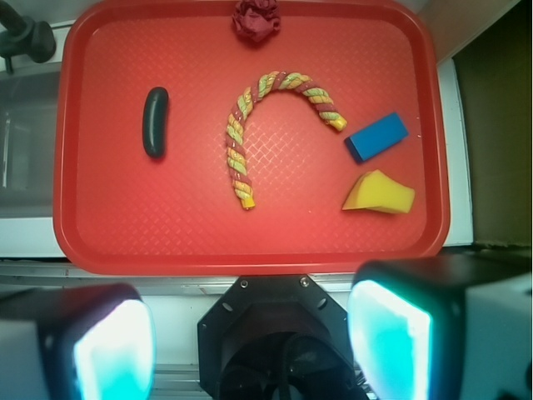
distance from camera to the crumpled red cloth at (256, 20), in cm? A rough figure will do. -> 27 cm
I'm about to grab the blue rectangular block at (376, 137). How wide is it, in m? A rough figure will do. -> 0.03 m
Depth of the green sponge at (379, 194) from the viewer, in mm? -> 270 mm
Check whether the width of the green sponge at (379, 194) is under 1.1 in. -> nope
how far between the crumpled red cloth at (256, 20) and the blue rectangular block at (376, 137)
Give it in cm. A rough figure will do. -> 17 cm
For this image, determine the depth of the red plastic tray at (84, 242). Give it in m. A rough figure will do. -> 0.28 m
